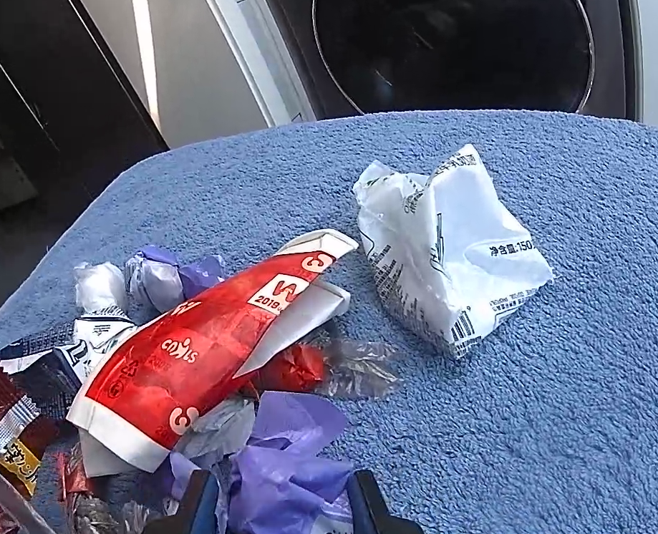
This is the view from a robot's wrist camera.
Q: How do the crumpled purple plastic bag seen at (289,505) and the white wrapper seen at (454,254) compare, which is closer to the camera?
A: The crumpled purple plastic bag.
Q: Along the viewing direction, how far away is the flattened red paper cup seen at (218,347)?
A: Around 5.7 in.
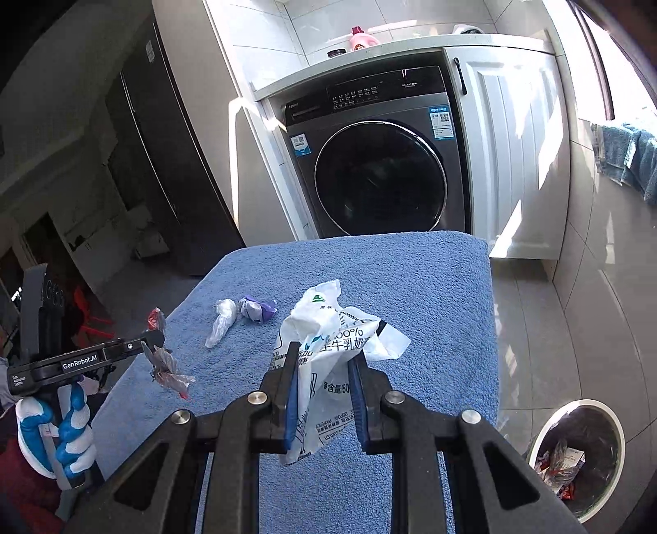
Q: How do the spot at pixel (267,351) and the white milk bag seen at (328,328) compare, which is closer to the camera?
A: The white milk bag seen at (328,328).
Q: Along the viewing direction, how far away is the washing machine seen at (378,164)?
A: Around 29.8 in.
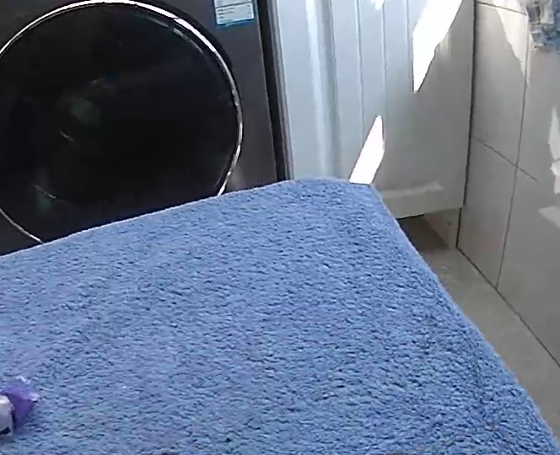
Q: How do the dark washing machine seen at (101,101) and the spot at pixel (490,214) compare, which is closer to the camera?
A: The dark washing machine seen at (101,101).
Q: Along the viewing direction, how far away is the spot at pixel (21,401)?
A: Around 10.9 in.
